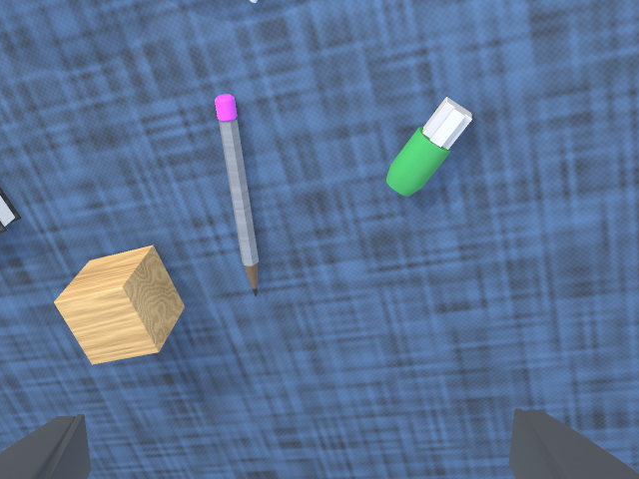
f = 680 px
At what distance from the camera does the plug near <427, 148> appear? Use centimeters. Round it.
25 cm
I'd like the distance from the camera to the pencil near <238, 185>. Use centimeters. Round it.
28 cm
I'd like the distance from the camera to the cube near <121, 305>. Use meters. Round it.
0.29 m
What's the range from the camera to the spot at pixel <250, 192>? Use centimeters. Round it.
29 cm
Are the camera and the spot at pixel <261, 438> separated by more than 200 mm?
yep
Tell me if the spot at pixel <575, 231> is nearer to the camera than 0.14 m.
nope
